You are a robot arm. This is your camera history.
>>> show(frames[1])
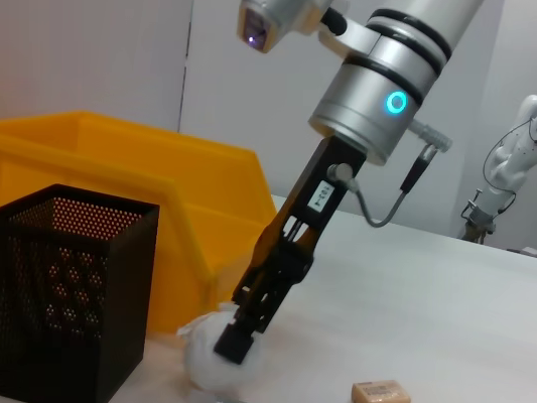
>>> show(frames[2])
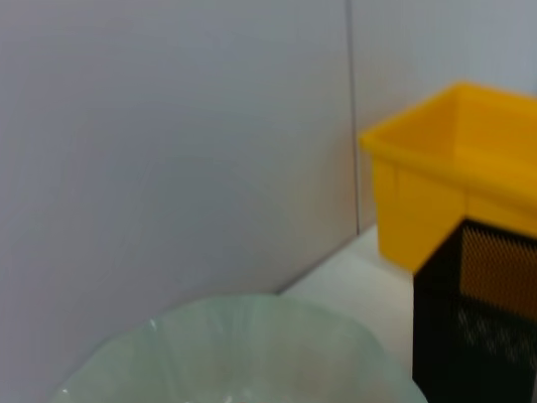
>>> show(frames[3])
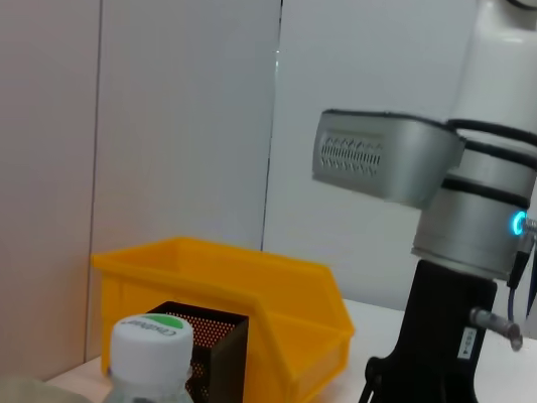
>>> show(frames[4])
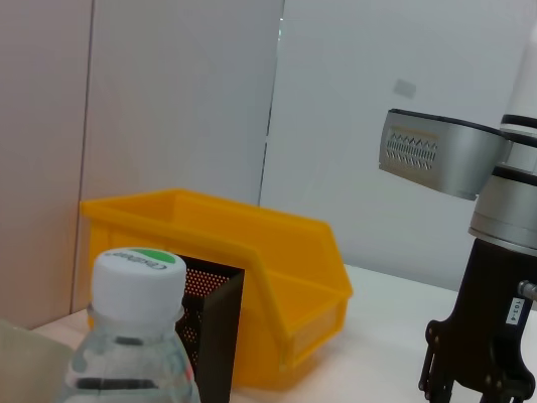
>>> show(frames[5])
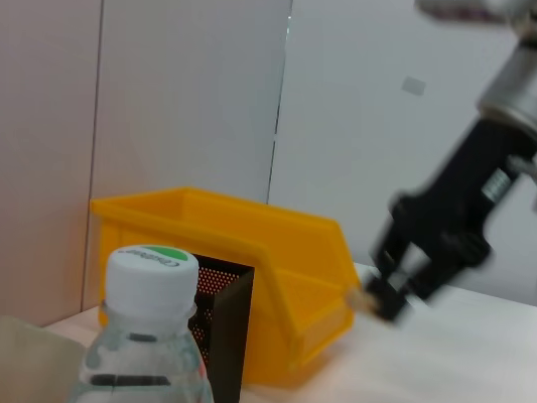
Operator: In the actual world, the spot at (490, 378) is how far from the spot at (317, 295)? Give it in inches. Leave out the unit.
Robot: 6.9
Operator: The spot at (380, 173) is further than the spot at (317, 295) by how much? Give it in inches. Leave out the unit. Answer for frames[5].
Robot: 12.2
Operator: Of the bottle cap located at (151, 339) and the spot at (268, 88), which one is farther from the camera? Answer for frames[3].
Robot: spot at (268, 88)
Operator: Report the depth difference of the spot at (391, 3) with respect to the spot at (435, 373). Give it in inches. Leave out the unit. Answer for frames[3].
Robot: 20.4
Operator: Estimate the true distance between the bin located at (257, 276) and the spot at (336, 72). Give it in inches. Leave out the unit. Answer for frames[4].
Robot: 20.0
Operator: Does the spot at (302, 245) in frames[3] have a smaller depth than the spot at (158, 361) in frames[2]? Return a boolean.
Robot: false
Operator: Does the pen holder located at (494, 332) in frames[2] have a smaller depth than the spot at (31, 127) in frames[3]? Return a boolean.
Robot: true
